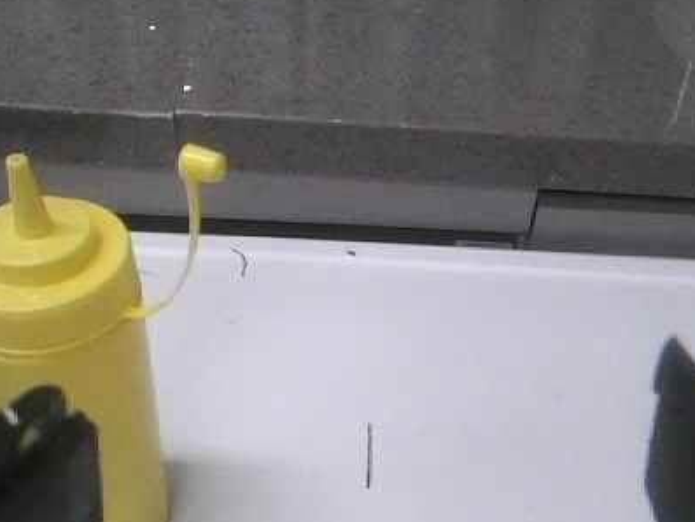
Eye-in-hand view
how much do we shift the wrist sideways to center the fingers on the bottle at pixel x=60, y=333
Answer in inches. Answer in JSON. Count left as positive.
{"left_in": 3.9}
For this image, determine the depth of the bottle at pixel x=60, y=333. Answer in inches. Answer in JSON.
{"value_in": 11.1}
